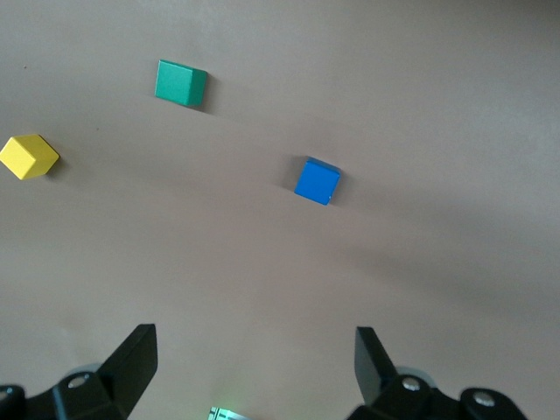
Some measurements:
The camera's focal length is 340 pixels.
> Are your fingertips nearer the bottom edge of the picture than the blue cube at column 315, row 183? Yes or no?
Yes
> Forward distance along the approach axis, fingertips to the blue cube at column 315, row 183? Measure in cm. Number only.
31.3
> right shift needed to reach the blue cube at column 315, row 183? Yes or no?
Yes
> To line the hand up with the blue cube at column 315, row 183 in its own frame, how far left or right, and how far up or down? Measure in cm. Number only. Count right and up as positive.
6.0, 6.3
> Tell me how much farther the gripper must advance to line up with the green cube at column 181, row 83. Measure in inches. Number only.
12.2
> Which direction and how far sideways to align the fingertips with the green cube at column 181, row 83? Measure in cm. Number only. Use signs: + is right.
-12.0
